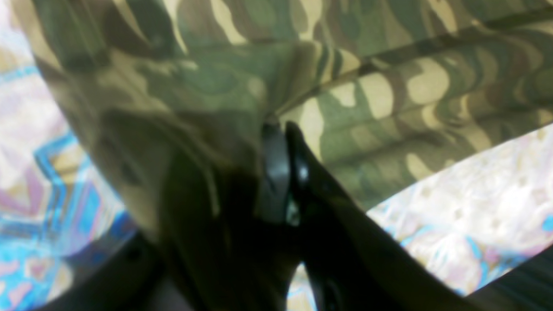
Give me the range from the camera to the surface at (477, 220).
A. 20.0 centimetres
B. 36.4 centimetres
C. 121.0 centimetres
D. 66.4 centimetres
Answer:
A.
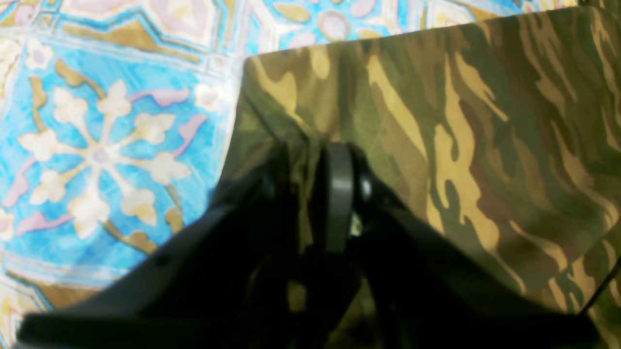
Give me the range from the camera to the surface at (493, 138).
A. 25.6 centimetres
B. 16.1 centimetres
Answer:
B.
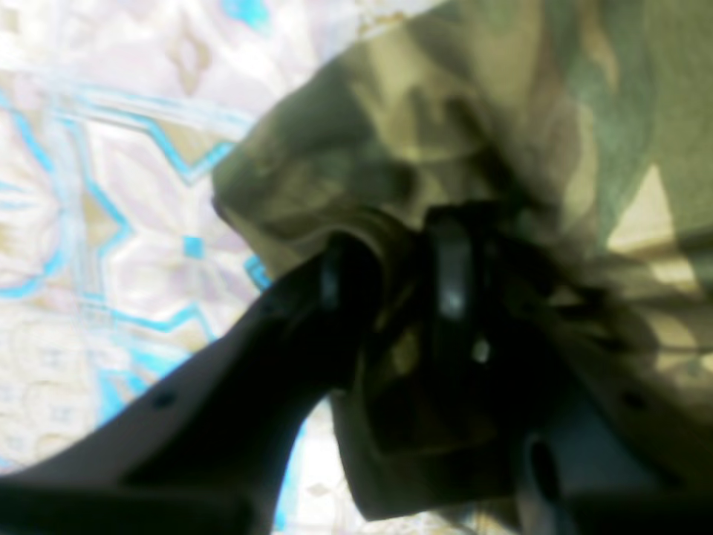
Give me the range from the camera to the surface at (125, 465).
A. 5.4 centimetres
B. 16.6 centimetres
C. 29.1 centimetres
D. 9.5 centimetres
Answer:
A.
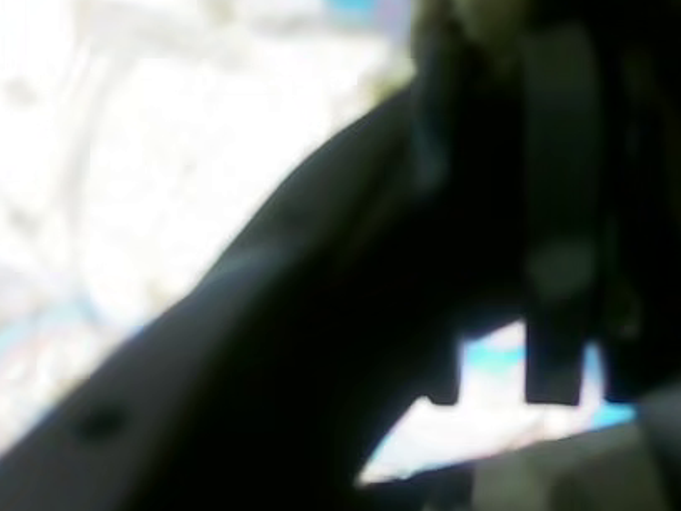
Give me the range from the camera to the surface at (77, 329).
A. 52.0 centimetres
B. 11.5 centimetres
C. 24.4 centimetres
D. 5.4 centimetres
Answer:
C.
